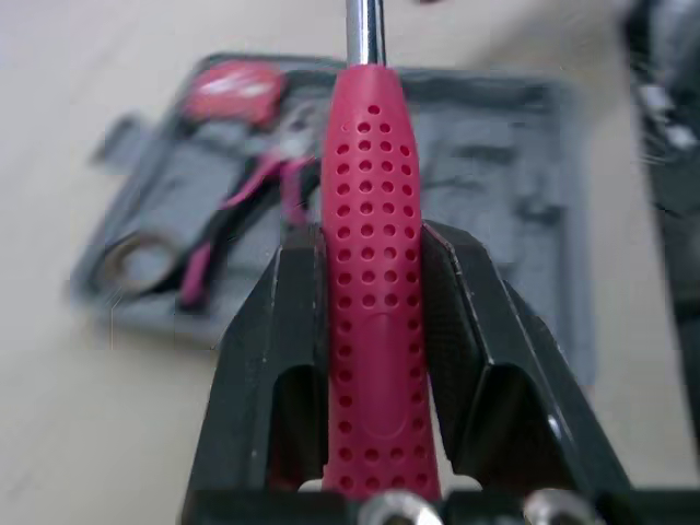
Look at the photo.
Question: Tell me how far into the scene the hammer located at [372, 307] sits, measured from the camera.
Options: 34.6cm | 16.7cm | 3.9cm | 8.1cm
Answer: 8.1cm

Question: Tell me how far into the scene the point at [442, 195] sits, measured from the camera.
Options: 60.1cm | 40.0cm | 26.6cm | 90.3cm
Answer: 26.6cm

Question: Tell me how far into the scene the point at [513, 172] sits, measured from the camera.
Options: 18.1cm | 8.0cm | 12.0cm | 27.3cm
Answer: 27.3cm

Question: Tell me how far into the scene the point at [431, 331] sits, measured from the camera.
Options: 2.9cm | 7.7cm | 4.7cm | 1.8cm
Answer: 7.7cm

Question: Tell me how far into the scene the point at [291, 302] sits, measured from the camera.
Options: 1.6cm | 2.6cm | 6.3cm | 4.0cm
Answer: 6.3cm

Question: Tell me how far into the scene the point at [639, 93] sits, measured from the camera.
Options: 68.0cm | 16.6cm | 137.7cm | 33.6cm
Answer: 33.6cm

